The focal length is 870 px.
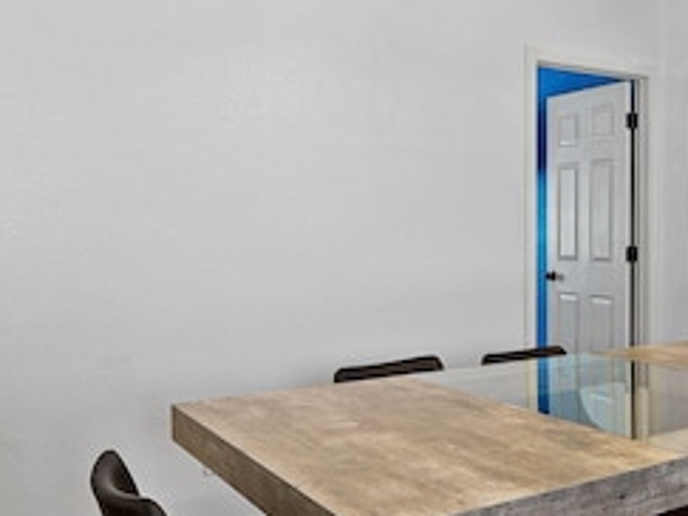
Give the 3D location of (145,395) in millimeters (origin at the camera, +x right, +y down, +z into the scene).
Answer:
(-702, 511, 3531)

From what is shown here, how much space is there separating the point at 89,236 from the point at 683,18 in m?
3.18

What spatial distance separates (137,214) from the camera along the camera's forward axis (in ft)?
11.4

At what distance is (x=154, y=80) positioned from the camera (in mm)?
3491

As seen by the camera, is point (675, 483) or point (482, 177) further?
point (482, 177)

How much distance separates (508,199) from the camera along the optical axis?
164 inches

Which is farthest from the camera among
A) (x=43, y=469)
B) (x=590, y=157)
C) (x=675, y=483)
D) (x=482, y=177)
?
(x=590, y=157)

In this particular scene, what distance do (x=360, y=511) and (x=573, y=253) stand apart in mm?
4117

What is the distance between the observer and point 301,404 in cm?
231

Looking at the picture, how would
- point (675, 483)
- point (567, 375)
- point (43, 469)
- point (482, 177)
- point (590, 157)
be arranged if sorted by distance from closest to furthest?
point (675, 483) → point (567, 375) → point (43, 469) → point (482, 177) → point (590, 157)

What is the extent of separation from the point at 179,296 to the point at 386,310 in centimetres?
88

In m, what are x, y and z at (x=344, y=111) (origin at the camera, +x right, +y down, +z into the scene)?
(0.02, -0.63, 3.79)

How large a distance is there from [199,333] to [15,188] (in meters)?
0.82

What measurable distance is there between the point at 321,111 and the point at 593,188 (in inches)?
78.7

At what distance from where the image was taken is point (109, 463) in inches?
74.7

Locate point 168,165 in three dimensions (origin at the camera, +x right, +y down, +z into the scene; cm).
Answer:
(-63, -35, 352)

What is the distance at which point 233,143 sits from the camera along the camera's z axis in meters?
3.62

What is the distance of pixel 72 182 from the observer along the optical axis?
3395mm

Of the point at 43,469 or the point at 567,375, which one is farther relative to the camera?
the point at 43,469

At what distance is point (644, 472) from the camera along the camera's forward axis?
4.97 feet

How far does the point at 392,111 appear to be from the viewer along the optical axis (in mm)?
3884

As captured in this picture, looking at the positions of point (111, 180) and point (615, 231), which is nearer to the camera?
point (111, 180)

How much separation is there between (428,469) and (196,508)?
7.30 feet
